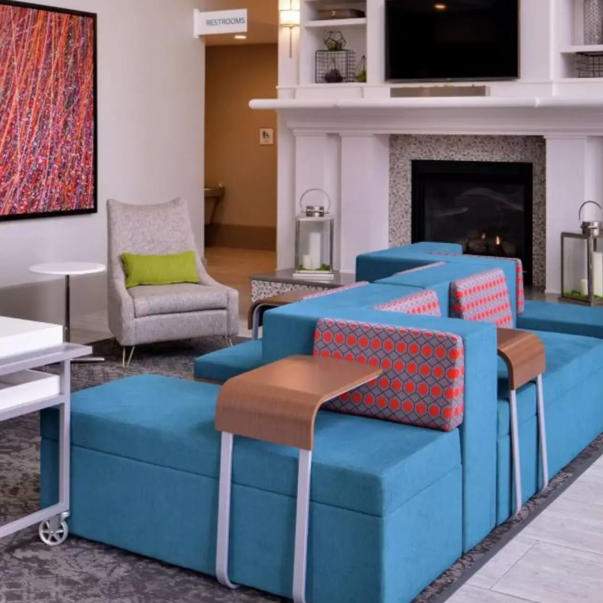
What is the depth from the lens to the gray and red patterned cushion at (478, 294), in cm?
437.1
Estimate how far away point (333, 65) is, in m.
7.750
